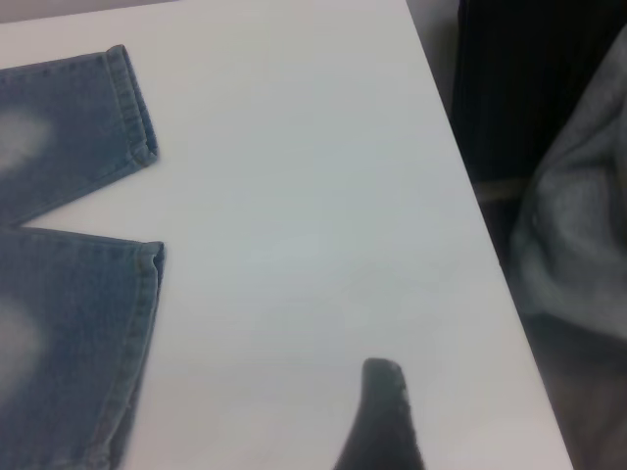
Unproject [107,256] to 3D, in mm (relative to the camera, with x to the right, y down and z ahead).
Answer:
(-163, 13, 487)

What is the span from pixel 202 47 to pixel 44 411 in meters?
0.39

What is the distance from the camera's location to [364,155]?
20.91 inches

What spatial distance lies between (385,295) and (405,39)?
0.978ft

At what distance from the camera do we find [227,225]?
0.50m

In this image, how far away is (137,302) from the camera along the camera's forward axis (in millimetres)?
462

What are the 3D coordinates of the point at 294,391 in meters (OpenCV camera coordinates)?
(-0.010, 0.105, 0.416)

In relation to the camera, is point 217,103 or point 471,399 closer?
point 471,399

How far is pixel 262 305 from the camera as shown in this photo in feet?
1.49

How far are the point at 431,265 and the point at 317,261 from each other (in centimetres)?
8.9

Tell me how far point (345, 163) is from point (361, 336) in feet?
0.55

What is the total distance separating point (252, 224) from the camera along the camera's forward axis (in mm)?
497

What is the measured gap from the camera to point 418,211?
0.49 metres

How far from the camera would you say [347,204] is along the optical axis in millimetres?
503

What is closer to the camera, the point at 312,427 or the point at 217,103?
the point at 312,427

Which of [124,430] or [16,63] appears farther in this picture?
[16,63]

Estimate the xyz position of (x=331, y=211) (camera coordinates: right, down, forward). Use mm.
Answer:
(20, -24, 499)

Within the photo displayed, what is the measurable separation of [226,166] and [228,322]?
15.4cm

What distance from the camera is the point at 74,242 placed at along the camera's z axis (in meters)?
0.50

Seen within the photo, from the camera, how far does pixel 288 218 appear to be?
498 mm

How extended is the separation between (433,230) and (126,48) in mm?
380
